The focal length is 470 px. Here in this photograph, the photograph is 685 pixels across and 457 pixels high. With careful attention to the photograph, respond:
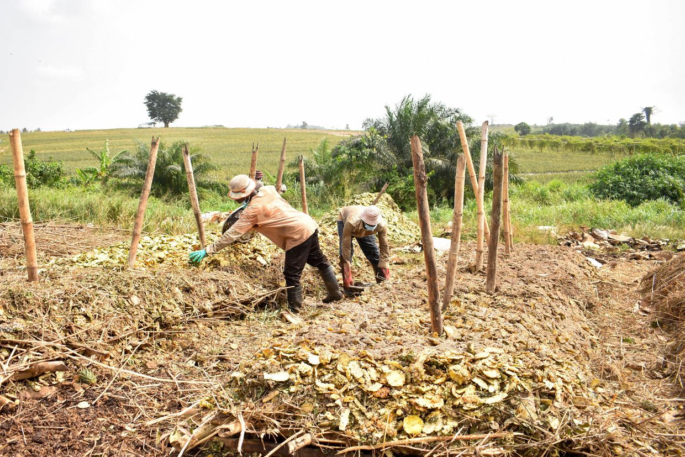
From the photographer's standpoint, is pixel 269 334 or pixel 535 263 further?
pixel 535 263

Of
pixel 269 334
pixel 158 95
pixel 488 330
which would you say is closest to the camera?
pixel 488 330

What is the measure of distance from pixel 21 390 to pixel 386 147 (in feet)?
35.8

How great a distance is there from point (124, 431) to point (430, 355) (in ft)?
6.78

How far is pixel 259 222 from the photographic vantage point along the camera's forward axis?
4.88 m

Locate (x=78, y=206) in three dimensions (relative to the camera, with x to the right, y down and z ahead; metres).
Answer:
(-4.81, -0.39, 8.54)

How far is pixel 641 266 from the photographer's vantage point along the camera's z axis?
23.2 feet

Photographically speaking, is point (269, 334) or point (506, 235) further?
point (506, 235)

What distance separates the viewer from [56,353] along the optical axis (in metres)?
3.61

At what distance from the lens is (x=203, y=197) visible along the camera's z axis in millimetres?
13492

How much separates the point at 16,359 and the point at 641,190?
13830 millimetres

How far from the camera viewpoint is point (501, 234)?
335 inches

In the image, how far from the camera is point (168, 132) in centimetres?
4031

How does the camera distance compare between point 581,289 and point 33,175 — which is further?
point 33,175

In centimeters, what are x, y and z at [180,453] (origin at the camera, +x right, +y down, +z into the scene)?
(-91, 127, 264)

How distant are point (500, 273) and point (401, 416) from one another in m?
3.19

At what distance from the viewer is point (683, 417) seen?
3.10 metres

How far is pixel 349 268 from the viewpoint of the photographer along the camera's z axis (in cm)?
568

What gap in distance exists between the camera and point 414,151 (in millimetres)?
3039

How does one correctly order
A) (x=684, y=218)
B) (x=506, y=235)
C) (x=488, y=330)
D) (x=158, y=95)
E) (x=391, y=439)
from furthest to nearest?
(x=158, y=95)
(x=684, y=218)
(x=506, y=235)
(x=488, y=330)
(x=391, y=439)

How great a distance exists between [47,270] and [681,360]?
589 cm

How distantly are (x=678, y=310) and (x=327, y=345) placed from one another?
13.2 feet

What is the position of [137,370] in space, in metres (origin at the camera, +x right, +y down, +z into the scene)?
(-1.67, 1.16, 3.83)
